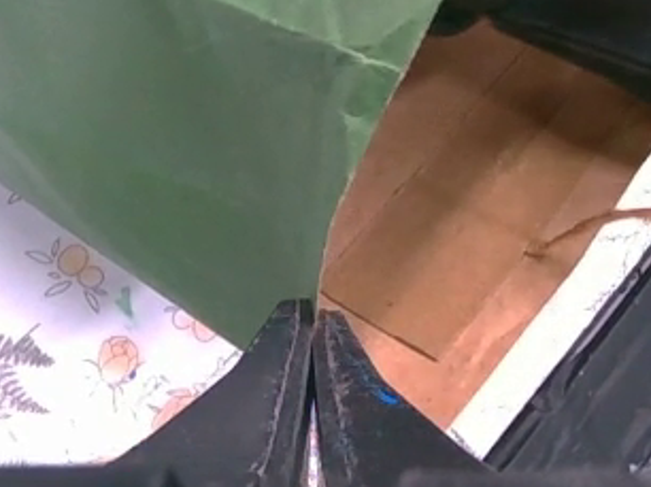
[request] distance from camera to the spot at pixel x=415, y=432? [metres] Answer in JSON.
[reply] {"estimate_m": 0.088}
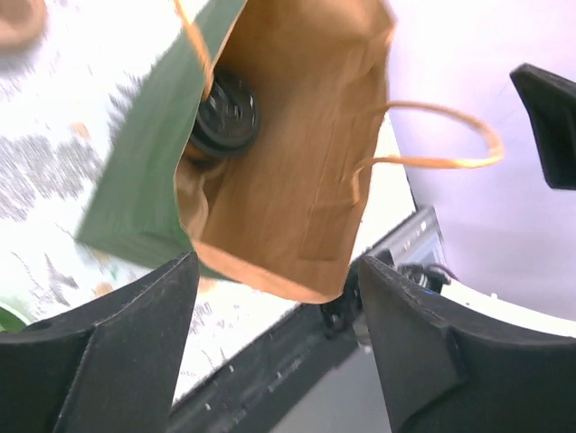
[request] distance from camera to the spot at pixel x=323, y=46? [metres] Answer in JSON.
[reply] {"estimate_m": 0.296}
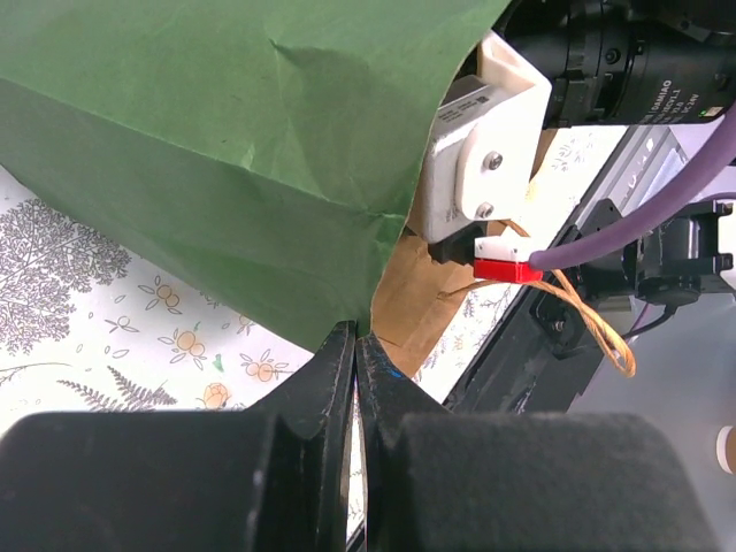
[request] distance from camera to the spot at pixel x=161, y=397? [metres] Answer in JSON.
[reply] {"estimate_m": 0.299}
